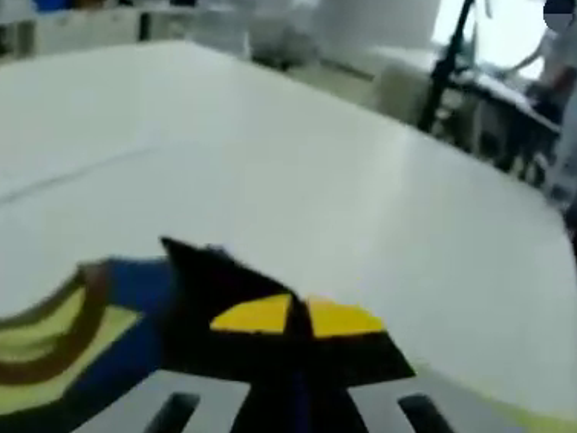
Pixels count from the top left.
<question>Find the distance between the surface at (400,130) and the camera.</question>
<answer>Close to 0.61 m.</answer>
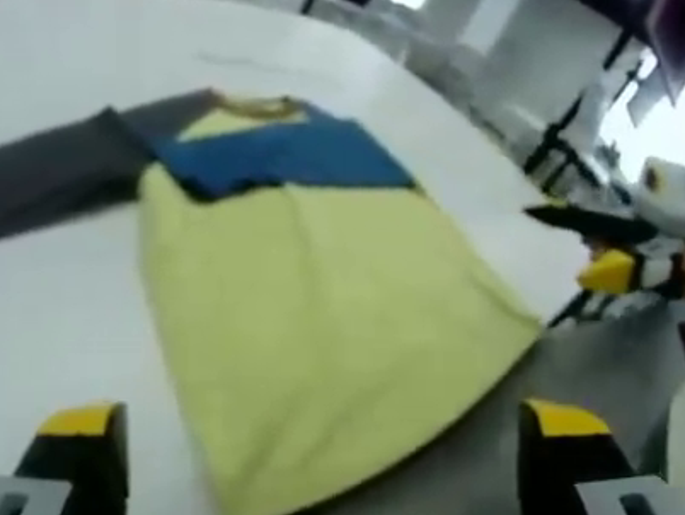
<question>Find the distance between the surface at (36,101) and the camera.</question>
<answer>Close to 0.26 m.</answer>
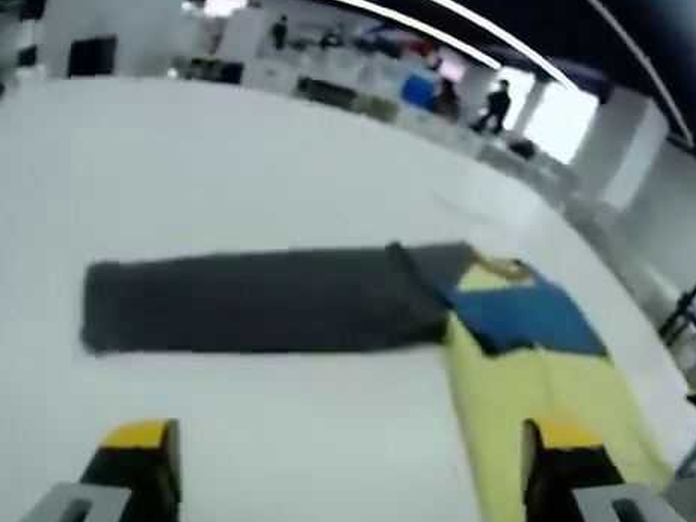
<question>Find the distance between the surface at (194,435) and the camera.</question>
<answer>Close to 0.15 m.</answer>
